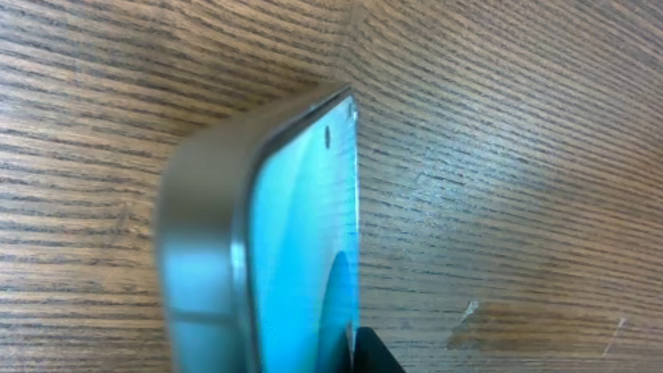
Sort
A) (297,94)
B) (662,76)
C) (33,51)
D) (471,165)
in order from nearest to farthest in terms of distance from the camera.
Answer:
(33,51) → (297,94) → (471,165) → (662,76)

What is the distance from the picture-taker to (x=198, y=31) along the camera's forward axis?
0.082 meters

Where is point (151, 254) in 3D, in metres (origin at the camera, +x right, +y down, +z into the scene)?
(-0.038, 0.014, 0.088)

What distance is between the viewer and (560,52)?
0.123m

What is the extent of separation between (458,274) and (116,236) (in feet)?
0.305

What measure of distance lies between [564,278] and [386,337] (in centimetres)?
7.2

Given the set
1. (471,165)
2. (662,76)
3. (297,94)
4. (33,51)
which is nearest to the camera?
(33,51)

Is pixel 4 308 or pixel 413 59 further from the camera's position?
pixel 413 59

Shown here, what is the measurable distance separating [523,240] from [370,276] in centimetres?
5.5

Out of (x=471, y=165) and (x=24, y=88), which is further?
(x=471, y=165)

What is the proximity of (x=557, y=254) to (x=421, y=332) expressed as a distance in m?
0.056

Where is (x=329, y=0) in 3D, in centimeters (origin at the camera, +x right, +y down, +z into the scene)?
(0.0, -3.9, 9.2)

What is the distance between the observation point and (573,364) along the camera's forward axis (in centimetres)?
16.8

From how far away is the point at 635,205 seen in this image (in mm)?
157

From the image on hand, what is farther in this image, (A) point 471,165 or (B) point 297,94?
(A) point 471,165

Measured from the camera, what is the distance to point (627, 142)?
146mm

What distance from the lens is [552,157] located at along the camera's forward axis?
13.3 cm

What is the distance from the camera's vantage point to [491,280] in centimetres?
13.5

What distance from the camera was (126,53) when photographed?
7.8 centimetres

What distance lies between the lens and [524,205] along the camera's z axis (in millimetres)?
133

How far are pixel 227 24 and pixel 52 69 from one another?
32 millimetres

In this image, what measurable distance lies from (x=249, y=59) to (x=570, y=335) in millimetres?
153

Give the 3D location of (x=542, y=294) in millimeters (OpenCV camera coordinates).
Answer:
(72, 37, 148)
